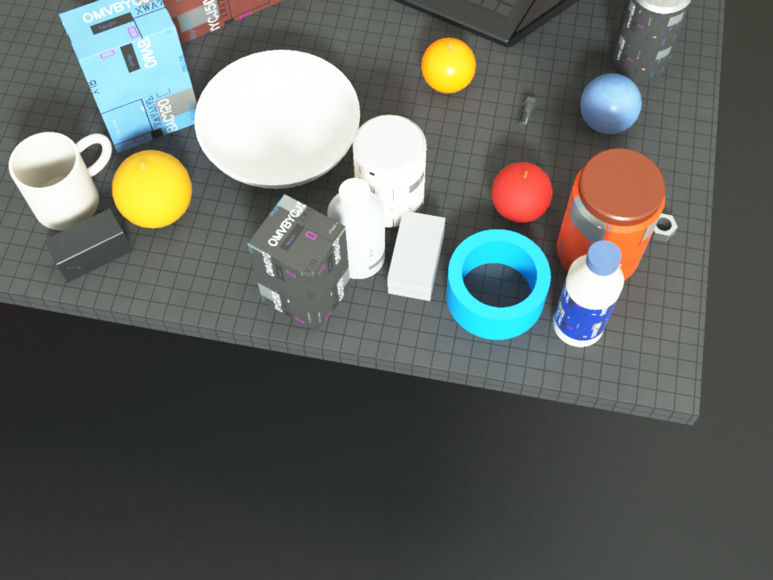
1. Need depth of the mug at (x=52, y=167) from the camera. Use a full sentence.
Relative to the camera, the mug at (x=52, y=167) sits at a depth of 112.7 cm.
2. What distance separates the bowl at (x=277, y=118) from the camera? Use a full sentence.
The bowl at (x=277, y=118) is at a depth of 117.8 cm.
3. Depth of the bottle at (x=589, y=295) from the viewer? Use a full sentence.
The bottle at (x=589, y=295) appears at a camera distance of 95.7 cm.
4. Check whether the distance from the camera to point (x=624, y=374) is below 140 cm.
Yes.
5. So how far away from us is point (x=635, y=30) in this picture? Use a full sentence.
Point (x=635, y=30) lies at roughly 113.5 cm from the camera.
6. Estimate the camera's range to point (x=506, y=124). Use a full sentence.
The distance from the camera to point (x=506, y=124) is 117.7 cm.
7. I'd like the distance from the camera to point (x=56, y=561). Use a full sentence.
Measured from the camera, point (x=56, y=561) is 186.7 cm away.
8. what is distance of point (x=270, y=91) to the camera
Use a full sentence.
The camera is separated from point (x=270, y=91) by 118.3 cm.
